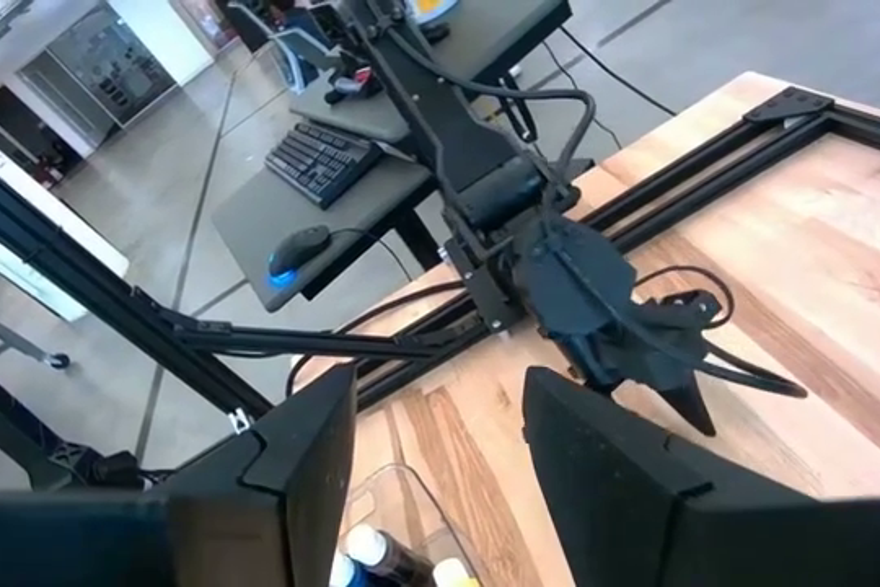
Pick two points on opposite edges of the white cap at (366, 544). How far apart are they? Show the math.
True size: about 3.3 cm
Edges: (349, 535), (384, 555)
Apparent size = sqrt((384 - 349)^2 + (555 - 535)^2) = 40 px
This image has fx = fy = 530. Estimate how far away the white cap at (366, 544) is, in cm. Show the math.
Depth = focal length * true size / apparent size = 530 * 3.3 / 40 = 43.7 cm
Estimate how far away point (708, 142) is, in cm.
63.2
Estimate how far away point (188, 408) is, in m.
2.488
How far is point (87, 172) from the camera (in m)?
6.042
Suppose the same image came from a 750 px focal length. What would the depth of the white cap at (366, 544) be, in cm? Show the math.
Depth = focal length * true size / apparent size = 750 * 3.3 / 40 = 61.9 cm
